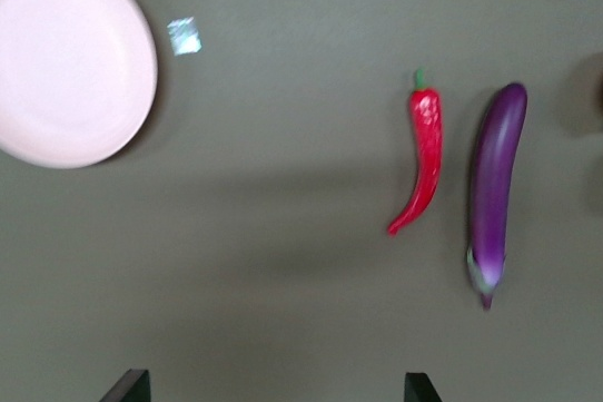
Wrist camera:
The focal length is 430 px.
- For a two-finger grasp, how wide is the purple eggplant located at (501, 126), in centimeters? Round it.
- 4 cm
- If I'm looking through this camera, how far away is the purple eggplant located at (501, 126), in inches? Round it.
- 17 in
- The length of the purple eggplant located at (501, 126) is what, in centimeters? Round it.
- 22 cm
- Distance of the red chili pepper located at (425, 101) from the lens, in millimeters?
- 428 mm
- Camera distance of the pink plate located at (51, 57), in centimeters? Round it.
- 42 cm
